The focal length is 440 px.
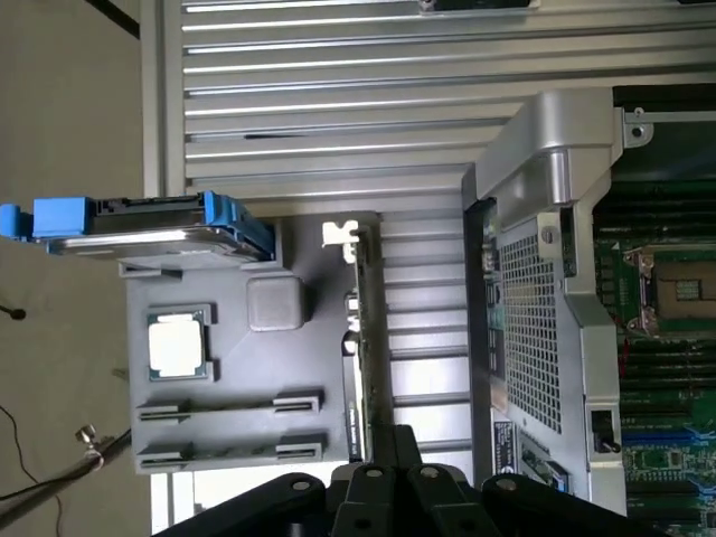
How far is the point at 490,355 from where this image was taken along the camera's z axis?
354mm

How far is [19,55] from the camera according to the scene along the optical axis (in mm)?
1319

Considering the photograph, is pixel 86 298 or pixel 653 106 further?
pixel 86 298

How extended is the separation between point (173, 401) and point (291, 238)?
165 millimetres

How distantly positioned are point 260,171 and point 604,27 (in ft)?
1.109

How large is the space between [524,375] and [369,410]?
0.105 metres

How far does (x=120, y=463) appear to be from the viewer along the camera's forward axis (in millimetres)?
1221

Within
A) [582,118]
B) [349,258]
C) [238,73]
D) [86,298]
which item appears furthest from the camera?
[86,298]

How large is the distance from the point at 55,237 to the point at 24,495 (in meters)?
0.353

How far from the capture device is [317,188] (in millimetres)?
387

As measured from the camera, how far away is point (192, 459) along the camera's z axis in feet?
1.166

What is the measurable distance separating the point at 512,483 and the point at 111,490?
56.67 inches

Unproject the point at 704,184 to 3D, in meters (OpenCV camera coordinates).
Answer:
(0.291, -0.075, 0.365)

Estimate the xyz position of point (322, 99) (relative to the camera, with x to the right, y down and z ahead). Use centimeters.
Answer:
(-3.1, -15.7, 39.3)

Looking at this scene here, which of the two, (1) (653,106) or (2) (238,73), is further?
(2) (238,73)

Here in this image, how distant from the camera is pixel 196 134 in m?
0.394

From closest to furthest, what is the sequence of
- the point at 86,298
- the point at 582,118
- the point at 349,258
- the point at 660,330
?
the point at 582,118 → the point at 349,258 → the point at 660,330 → the point at 86,298

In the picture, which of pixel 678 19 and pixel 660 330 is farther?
pixel 678 19

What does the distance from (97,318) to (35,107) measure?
665 millimetres

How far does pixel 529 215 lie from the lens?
263 millimetres

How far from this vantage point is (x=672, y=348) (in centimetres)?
35.7

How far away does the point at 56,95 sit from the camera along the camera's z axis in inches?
51.46

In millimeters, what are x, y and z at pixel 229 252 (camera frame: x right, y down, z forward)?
(-84, -14, 290)
